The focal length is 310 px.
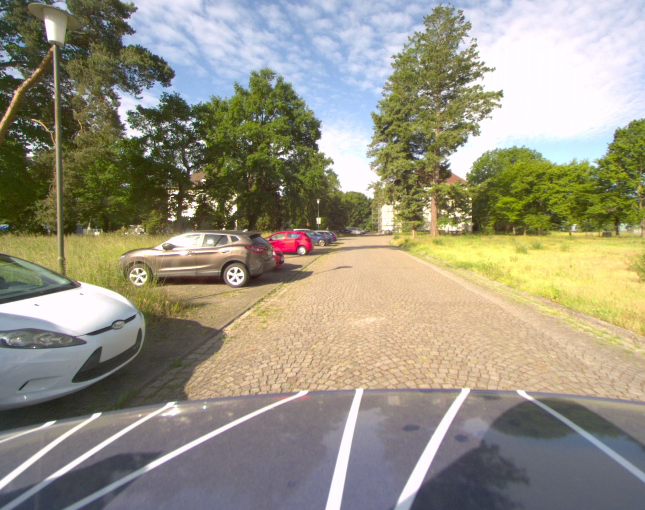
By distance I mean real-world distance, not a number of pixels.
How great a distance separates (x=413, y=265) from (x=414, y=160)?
30.3 metres

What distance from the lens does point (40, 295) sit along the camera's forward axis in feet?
13.8

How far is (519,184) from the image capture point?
3974 centimetres

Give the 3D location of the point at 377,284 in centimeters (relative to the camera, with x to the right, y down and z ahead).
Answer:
(164, 85, 908)

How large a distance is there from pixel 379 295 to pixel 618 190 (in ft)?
112

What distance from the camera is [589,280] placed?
834 cm

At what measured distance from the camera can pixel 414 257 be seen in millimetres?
17297

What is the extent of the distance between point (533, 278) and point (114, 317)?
371 inches

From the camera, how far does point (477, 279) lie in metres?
9.59

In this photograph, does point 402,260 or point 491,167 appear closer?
point 402,260

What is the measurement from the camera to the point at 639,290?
6877 millimetres

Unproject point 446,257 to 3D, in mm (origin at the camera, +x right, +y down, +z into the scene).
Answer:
(6255, 120, 15150)

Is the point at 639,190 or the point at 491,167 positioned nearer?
the point at 639,190

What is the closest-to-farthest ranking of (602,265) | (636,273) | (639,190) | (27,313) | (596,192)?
(27,313)
(636,273)
(602,265)
(639,190)
(596,192)

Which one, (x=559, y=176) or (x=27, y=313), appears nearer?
(x=27, y=313)

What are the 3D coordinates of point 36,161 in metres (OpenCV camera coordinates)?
(-20.43, -6.81, 25.01)

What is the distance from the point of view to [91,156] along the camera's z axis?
26769 millimetres

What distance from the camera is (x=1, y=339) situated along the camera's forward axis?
10.1 ft

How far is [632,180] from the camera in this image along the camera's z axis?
2475 cm

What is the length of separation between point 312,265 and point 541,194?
123ft

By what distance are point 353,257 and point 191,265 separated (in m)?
10.2

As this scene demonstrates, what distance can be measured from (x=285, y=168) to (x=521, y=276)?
1684 inches

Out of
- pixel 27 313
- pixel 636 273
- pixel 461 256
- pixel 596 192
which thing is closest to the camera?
pixel 27 313
